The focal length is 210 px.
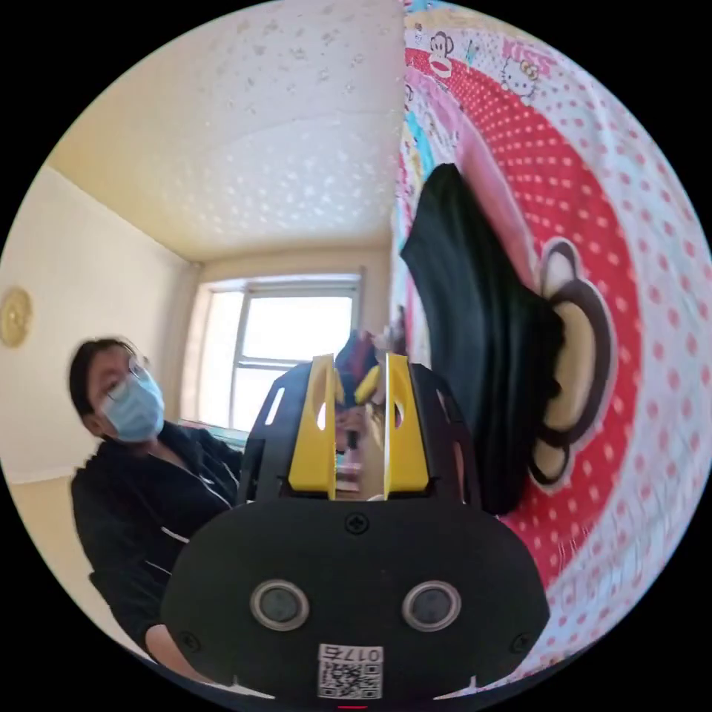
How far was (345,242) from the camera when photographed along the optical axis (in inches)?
64.67

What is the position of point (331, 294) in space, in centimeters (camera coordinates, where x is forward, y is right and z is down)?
(191.6, -23.3, -65.5)

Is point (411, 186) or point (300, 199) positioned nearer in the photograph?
point (411, 186)

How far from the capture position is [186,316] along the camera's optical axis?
188.1cm

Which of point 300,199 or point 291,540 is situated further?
point 300,199

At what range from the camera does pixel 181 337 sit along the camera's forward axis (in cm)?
185.2

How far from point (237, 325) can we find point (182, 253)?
1.094 meters

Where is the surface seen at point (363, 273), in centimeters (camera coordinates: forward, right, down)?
(168.7, 7.2, -76.6)

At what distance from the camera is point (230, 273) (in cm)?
185.5

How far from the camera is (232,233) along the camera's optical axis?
1.445 metres

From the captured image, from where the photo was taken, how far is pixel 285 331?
76.95 inches

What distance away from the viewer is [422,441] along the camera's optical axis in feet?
0.236

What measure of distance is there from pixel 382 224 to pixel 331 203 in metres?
0.420

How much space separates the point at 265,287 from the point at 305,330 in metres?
0.664

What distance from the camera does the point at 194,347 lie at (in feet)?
6.447

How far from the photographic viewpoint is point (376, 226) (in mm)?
1405

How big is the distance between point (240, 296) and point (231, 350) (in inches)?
24.33

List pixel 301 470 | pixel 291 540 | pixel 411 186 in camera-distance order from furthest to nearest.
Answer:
pixel 411 186, pixel 301 470, pixel 291 540

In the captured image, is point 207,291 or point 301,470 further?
point 207,291

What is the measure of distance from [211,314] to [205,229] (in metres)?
1.060

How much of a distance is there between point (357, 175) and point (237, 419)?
7.594 feet

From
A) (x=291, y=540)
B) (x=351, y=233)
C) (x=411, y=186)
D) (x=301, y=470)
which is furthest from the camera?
(x=351, y=233)

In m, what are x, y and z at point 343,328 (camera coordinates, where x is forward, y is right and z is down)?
(1.902, -0.108, -0.318)
